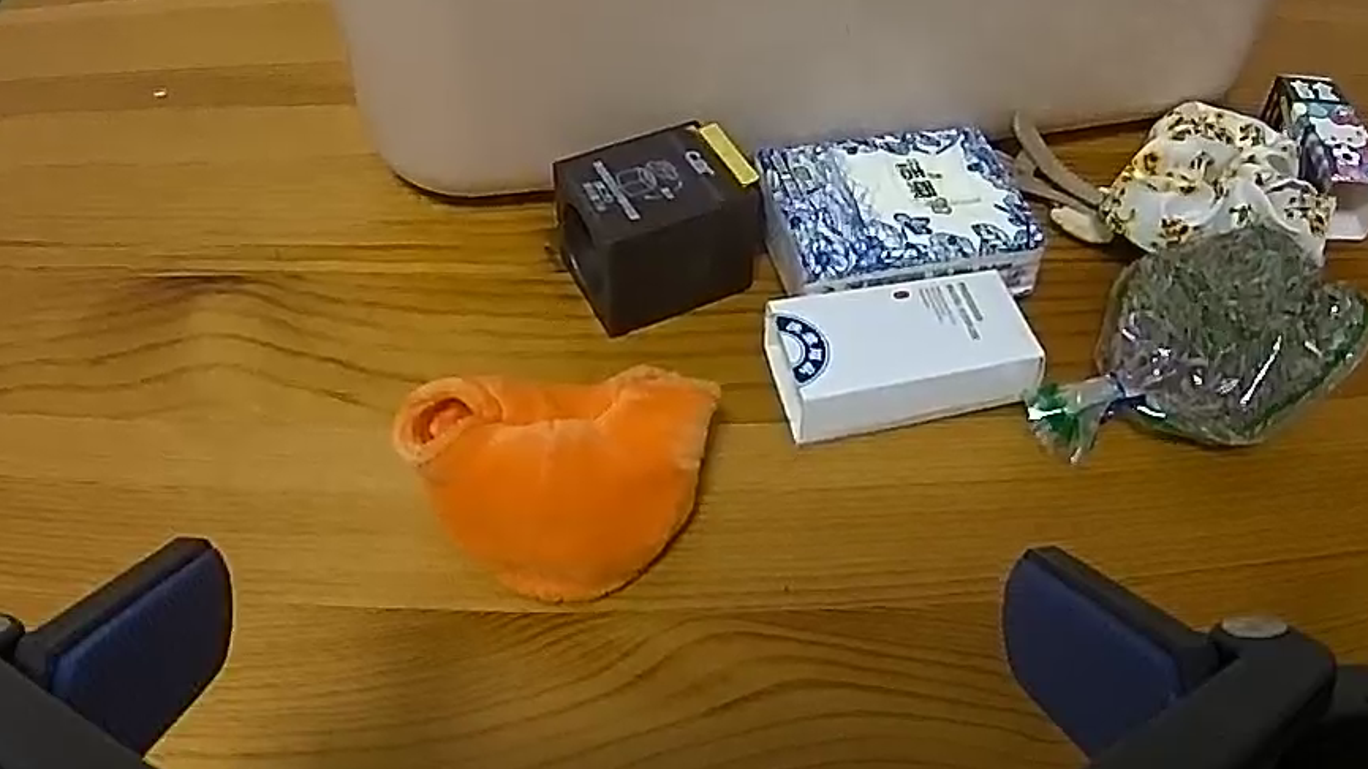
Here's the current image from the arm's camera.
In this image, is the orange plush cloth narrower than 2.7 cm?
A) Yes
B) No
B)
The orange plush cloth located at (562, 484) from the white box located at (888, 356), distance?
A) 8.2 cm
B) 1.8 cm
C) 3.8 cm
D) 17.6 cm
A)
